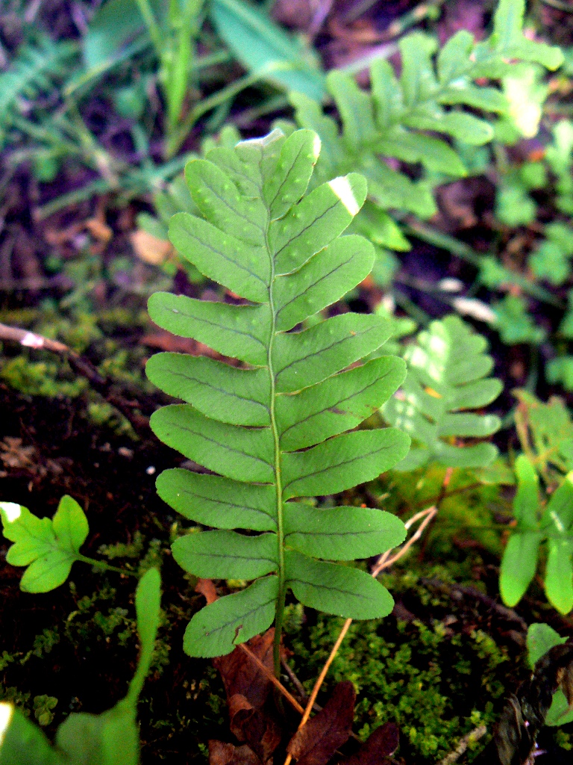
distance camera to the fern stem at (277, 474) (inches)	7
